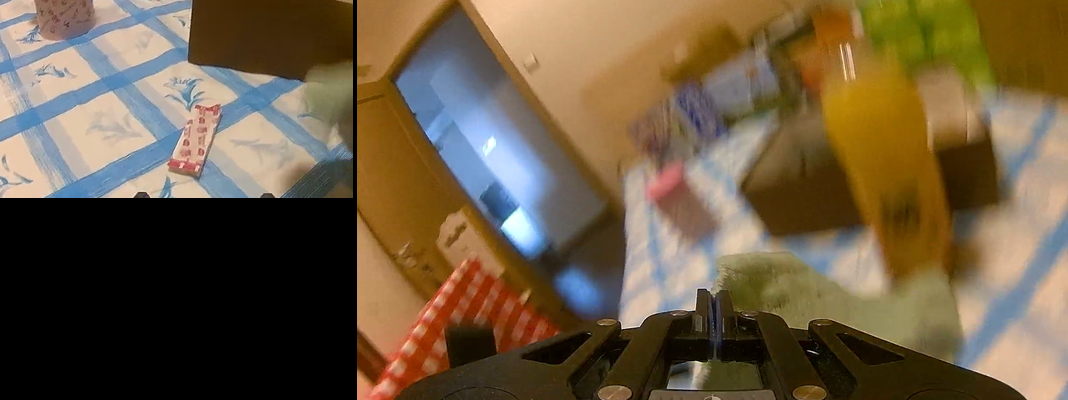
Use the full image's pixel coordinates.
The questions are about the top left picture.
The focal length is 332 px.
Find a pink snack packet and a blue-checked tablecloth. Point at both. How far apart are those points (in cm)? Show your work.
Pink snack packet: pixel (195, 144), depth ≈ 31.2 cm
Blue-checked tablecloth: pixel (59, 113), depth ≈ 32.8 cm
Difference across the image ≈ 14.8 cm
Depth difference = 32.8 - 31.2 = 1.6 cm
Total distance = √(difference across the image² + depth difference²) = √(14.8² + 1.6²) = 14.9 cm
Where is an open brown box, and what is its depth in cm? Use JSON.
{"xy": [281, 25], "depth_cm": 36.0}
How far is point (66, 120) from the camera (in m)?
0.323
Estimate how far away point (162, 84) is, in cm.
38.1
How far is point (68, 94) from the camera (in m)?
0.351
